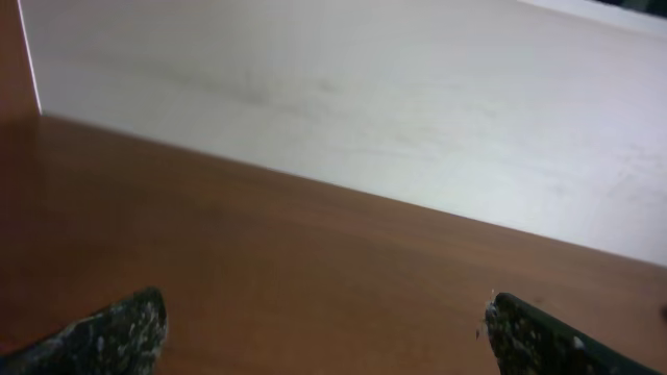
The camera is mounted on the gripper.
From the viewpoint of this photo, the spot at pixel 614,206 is 24.3 in away.
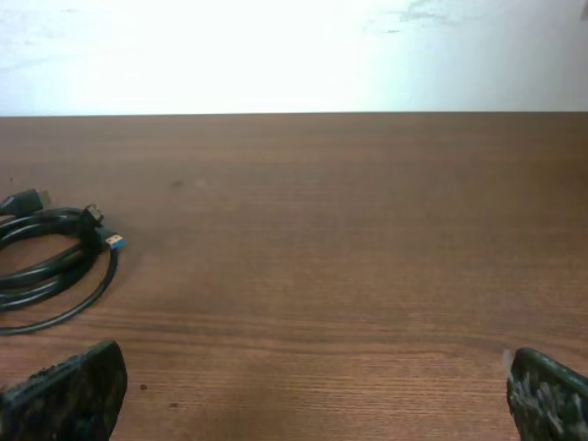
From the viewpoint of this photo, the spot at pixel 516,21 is 19.8 in away.
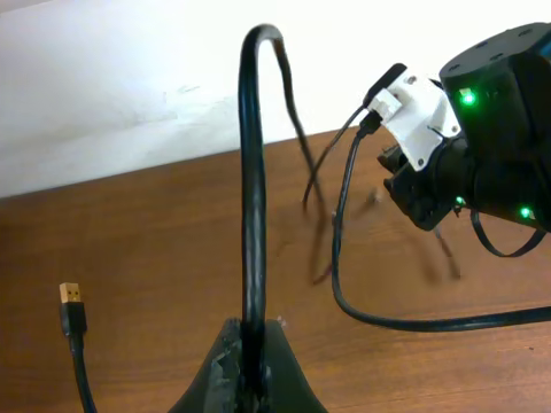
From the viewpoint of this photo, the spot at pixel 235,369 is 2.6 in away.
